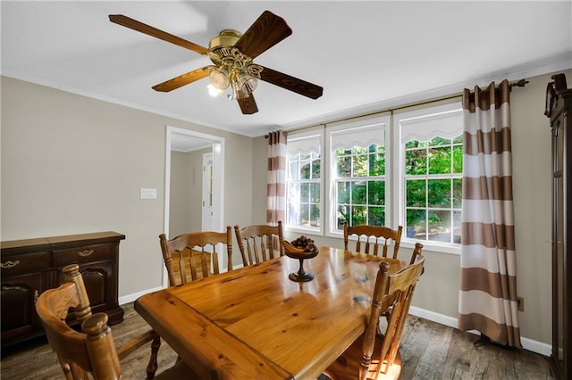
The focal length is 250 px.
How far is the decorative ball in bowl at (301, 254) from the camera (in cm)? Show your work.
Endpoints: (300, 236), (300, 282)
Physical size ≈ 27.3 cm
Size in the image = 282 − 236 = 46 px
Depth = focal length × physical size ÷ size in the image = 250 × 27.3 ÷ 46 = 148.4 cm
